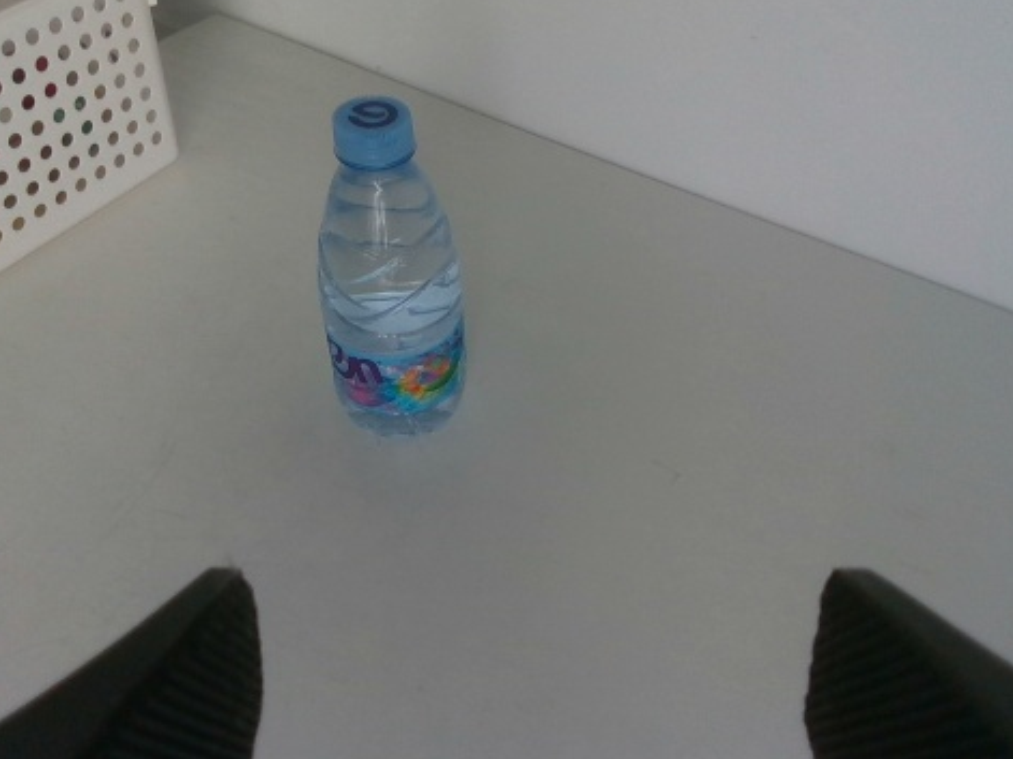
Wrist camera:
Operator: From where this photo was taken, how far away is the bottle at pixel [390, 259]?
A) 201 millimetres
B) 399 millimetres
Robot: B
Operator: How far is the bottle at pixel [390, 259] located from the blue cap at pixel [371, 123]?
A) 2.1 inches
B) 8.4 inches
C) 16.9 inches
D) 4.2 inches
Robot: A
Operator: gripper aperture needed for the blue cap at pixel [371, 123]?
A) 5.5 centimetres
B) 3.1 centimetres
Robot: B
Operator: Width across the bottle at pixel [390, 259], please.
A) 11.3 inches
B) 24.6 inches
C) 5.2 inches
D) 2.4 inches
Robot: D
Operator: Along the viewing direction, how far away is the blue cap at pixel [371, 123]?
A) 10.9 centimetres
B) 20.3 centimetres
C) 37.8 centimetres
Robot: C
